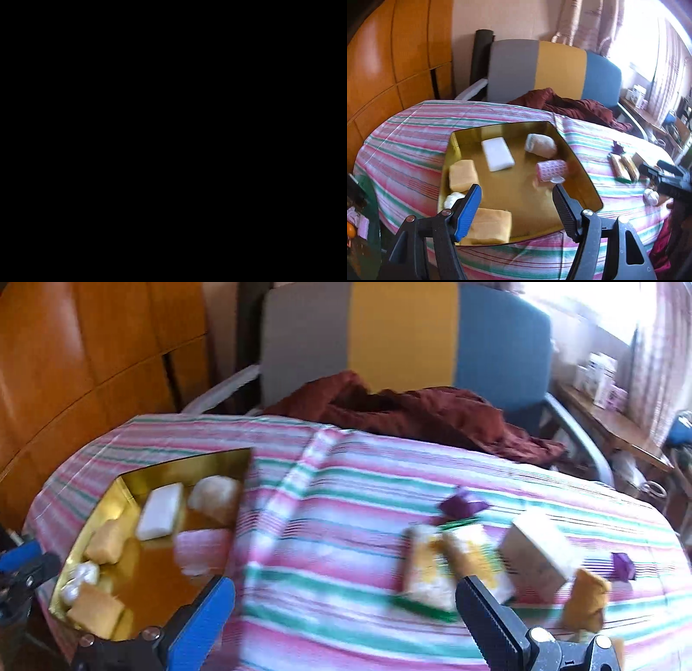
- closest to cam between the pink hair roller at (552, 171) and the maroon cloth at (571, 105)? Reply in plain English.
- Looks like the pink hair roller.
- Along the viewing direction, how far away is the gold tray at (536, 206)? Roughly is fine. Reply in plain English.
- Estimated at 24 cm.
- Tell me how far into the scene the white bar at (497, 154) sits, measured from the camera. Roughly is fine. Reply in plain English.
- 31 cm or so.
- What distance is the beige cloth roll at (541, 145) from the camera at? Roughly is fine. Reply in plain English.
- Somewhere near 31 cm.
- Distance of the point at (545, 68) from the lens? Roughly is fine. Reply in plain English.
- About 84 cm.
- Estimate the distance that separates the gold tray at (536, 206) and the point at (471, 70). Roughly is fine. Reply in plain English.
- Around 119 cm.
